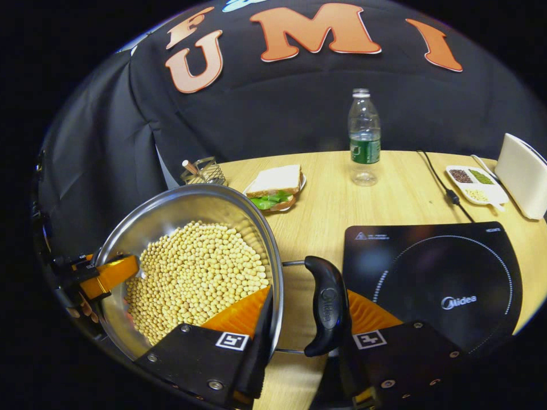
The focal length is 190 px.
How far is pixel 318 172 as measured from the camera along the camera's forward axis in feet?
1.434

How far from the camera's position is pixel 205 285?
0.179m

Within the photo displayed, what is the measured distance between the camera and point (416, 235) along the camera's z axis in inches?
6.69

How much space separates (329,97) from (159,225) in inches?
22.08

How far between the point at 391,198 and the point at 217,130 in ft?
2.084

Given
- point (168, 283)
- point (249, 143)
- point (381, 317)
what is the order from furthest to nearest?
point (249, 143)
point (168, 283)
point (381, 317)

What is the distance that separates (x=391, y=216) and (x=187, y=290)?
0.329 m

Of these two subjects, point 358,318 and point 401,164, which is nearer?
point 358,318

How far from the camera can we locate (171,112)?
578 millimetres

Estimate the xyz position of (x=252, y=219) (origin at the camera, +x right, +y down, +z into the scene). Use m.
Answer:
(-0.019, 0.014, 0.160)

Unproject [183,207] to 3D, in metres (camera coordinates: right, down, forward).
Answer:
(-0.125, 0.003, 0.229)

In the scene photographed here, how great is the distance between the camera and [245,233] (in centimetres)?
20.4

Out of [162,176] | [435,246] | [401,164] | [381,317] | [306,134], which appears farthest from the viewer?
[162,176]

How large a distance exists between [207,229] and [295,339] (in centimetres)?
19.7

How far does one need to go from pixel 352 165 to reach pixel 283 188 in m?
0.152

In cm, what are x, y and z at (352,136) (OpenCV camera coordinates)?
(14.1, -14.5, 29.3)

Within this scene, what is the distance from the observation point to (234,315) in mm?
91

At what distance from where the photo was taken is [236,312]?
9.6 cm

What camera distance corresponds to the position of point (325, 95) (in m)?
0.443

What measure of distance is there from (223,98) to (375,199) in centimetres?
58.8

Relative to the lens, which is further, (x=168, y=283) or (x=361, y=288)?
(x=168, y=283)

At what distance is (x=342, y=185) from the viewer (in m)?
0.368

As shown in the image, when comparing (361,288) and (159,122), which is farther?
(159,122)
